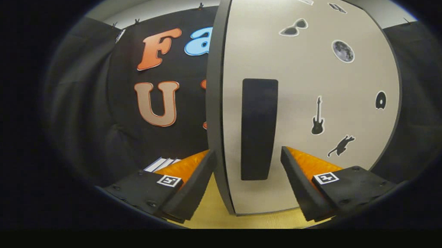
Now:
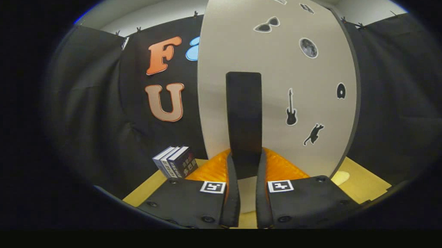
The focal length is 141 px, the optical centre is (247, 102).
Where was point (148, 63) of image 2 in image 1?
[140, 57]
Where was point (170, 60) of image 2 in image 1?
[165, 53]
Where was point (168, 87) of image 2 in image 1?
[161, 85]
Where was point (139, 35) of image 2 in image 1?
[137, 27]
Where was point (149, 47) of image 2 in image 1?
[144, 39]
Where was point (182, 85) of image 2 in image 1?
[177, 84]
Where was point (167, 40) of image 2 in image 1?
[165, 32]
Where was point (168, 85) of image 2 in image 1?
[161, 83]
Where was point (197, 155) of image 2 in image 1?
hidden
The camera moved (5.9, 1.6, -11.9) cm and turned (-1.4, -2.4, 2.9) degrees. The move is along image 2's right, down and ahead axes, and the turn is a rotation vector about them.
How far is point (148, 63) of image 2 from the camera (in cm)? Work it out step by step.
In image 1: (140, 57)
Lens distortion: too large to triangulate
Estimated depth ≈ 78.7 cm
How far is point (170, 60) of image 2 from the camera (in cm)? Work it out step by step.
In image 1: (165, 53)
Lens distortion: too large to triangulate
Estimated depth ≈ 77.9 cm
